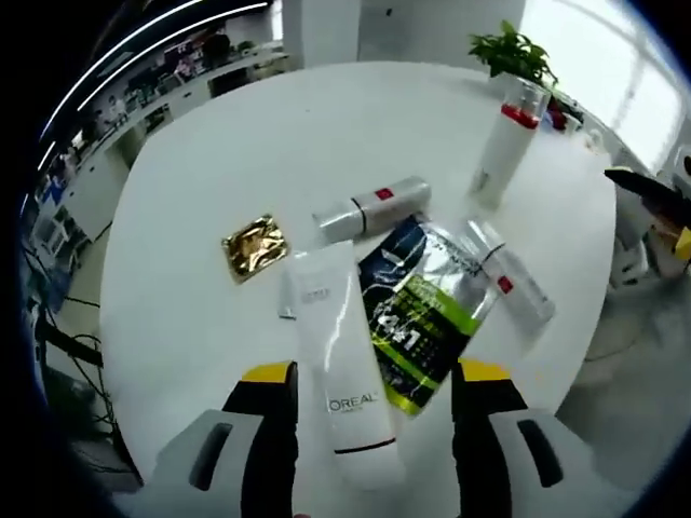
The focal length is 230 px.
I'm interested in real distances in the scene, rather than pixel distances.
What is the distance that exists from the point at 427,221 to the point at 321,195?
0.393ft

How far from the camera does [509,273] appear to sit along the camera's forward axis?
172 mm

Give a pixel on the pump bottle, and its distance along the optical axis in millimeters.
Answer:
[503, 157], 189 millimeters

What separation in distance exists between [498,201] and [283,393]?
29.5 cm

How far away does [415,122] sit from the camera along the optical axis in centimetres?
36.3

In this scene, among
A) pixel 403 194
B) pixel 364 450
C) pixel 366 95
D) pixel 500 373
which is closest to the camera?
pixel 500 373

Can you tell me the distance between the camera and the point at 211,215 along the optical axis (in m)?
0.230

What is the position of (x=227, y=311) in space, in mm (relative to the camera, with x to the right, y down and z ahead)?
(-125, 40, 174)

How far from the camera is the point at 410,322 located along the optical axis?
174mm

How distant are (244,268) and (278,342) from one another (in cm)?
8.0

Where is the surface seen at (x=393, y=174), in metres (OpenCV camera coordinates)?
(0.033, -0.116, 0.271)

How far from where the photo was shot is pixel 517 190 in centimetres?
28.0

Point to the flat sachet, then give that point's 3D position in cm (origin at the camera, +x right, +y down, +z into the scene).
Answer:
[421, 313], at (4.4, 3.8, 17.8)

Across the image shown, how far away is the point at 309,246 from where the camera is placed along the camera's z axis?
210mm

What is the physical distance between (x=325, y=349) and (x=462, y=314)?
0.376 feet

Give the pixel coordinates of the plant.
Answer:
(512,51)

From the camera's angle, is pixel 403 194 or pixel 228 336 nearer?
pixel 228 336

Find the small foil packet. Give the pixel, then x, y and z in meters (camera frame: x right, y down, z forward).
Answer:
(256, 247), at (-0.109, -0.019, 0.207)

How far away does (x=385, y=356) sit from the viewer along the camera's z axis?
0.161 meters

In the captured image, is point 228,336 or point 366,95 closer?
point 228,336

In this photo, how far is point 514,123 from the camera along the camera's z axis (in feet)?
0.503

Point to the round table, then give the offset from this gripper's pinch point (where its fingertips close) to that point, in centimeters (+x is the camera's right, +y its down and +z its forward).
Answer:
(205,161), offset (-28.1, -23.5, 17.1)

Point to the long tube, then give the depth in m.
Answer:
(343,362), 0.136 m
